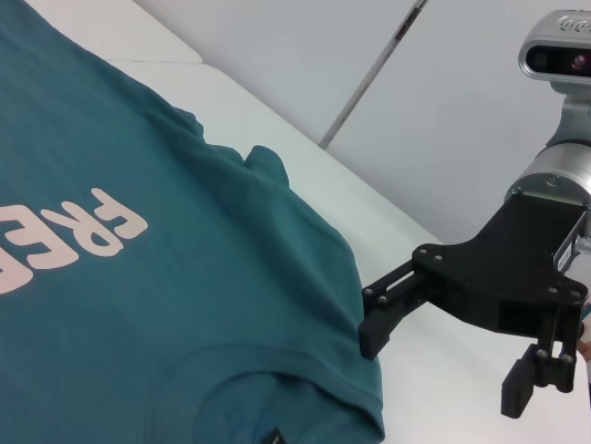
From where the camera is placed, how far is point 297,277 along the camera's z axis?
497 millimetres

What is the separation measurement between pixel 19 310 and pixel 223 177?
24.2 centimetres

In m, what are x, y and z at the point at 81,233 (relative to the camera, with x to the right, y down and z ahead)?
(-0.132, 0.007, 0.414)

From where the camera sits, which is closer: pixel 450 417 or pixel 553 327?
pixel 553 327

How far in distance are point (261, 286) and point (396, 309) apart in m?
0.155

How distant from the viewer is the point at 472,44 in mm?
761

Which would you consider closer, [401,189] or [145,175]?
[145,175]

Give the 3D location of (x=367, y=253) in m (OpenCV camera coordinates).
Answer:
(0.070, 0.030, 0.656)

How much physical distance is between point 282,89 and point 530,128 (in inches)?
11.82

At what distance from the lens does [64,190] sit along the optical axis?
44.1 cm

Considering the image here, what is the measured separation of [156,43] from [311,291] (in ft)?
1.475

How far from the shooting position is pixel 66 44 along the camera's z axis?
62.9cm

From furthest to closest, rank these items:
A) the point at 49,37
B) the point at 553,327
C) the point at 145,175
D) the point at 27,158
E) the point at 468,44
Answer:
1. the point at 468,44
2. the point at 49,37
3. the point at 145,175
4. the point at 27,158
5. the point at 553,327

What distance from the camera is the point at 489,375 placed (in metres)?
0.589

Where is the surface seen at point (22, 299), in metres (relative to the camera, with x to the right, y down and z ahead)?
(-0.138, 0.039, 0.340)

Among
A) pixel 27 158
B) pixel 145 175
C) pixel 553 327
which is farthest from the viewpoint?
pixel 145 175

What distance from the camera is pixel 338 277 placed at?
524 millimetres

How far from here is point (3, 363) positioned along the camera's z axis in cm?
30.2

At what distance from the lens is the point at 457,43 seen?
767 mm

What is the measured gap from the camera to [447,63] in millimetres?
776

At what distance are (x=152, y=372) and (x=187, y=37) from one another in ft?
2.060

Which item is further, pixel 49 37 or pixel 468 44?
pixel 468 44

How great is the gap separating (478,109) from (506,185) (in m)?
0.094
